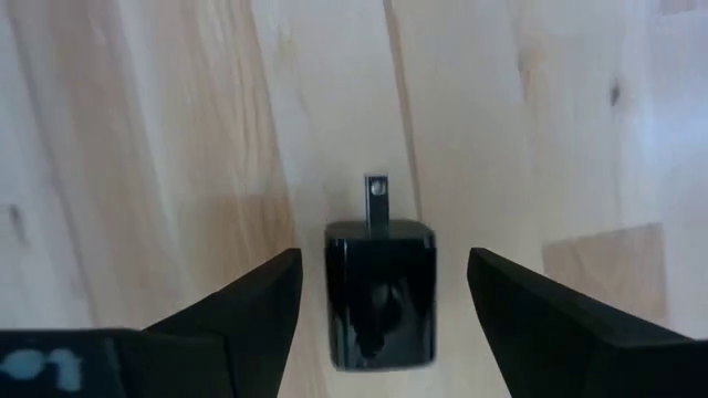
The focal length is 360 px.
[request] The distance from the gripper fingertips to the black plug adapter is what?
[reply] 1.3 cm
